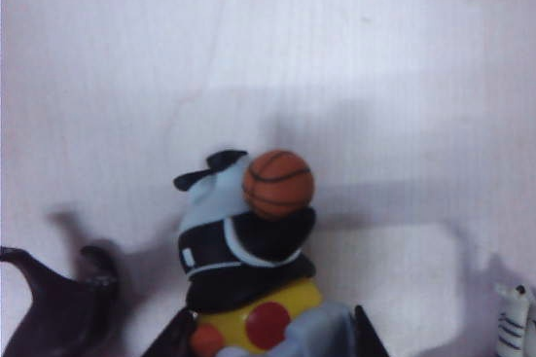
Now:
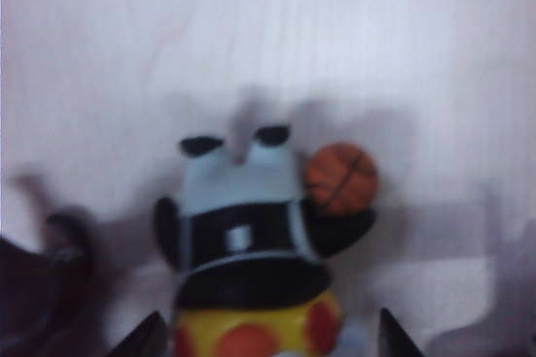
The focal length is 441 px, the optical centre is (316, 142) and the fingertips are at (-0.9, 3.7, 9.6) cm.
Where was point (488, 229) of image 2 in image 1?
[457, 260]
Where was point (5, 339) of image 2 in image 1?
[49, 351]
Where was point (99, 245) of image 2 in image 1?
[126, 274]
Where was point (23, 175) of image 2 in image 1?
[60, 213]
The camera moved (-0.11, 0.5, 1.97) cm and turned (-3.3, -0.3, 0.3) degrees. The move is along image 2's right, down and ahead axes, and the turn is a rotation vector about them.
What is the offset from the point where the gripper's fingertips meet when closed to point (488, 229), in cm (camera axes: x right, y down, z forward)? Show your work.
Match in image 1: (457, 260)
Lens distortion: small
Corrected for the turn = (457, 260) rotated by (3.3, 0.3, -0.3) degrees = (458, 233)
Disparity in x = 458 - 488 = -30 px
Pixels from centre = 458 - 316 = 142 px
Depth = (focal length * move right - pixels from centre * move ahead) / disparity = (441 * (-0.11) - 142 * 1.97) / (-30) = (-48.51 - 279.74) / (-30) = -328.25 / (-30) = 10.9 cm
Right of the camera = (x - centre x) * depth / focal length = (488 - 316) * 10.9 / 441 = 4.3 cm
Down from the camera = (y - centre y) * depth / focal length = (229 - 142) * 10.9 / 441 = 2.2 cm
From the fingertips = (right, down, depth) - fingertips = (4.3, 2.2, 10.9) - (-0.9, 3.7, 9.6) = (5.2, -1.5, 1.3) cm
Between the fingers? no
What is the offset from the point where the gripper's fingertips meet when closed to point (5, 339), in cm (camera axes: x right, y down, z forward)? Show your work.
Match in image 1: (49, 351)
Lens distortion: small
Corrected for the turn = (49, 351) rotated by (3.3, 0.3, -0.3) degrees = (60, 321)
Disparity in x = 60 - 5 = 55 px
Pixels from centre = 60 - 316 = -256 px
Depth = (focal length * move right - pixels from centre * move ahead) / disparity = (441 * (-0.11) - (-256) * 1.97) / 55 = (-48.51 - (-504.32)) / 55 = 455.81 / 55 = 8.3 cm
Right of the camera = (x - centre x) * depth / focal length = (5 - 316) * 8.3 / 441 = -5.9 cm
Down from the camera = (y - centre y) * depth / focal length = (339 - 142) * 8.3 / 441 = 3.7 cm
From the fingertips = (right, down, depth) - fingertips = (-5.9, 3.7, 8.3) - (-0.9, 3.7, 9.6) = (-5.0, 0.0, -1.3) cm
Between the fingers? maybe
